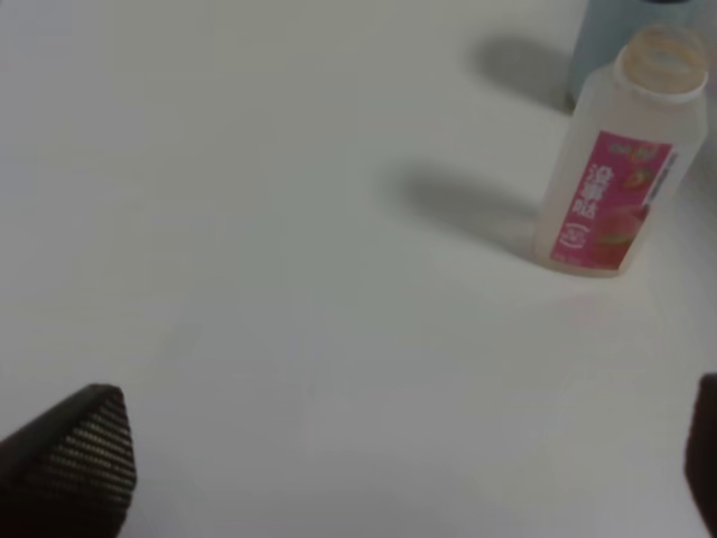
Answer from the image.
Estimate depth: the bottle at (611, 181). Measure in inches. Leave out the unit.
13.3
Depth to pixel (385, 490), please. Measure in inches. Leave out the unit.
12.2
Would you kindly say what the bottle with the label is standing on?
It is standing on a pale, plain surface.
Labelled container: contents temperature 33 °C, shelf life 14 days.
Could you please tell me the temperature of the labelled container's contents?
It is 33 °C.
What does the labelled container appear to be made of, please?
Translucent plastic, it seems.
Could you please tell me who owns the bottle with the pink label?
I'm sorry, but I can't tell who owns it from the photo.
What is the distance between the camera and the spot at (611, 38) (inches)? Leave out the unit.
16.8
